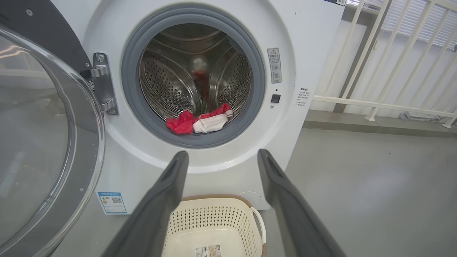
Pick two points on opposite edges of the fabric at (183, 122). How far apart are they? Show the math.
True size ≈ 8.1 cm
Opposite edges: (166, 122), (194, 122)
Apparent size = 194 − 166 = 28 px
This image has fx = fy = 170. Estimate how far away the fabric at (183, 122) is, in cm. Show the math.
Depth = focal length × true size ÷ apparent size = 170 × 8.1 ÷ 28 = 49.2 cm
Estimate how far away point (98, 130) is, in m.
0.26
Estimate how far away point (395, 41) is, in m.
1.21
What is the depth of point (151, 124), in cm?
44.1
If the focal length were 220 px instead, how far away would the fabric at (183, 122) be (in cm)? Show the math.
Depth = focal length × true size ÷ apparent size = 220 × 8.1 ÷ 28 = 63.6 cm
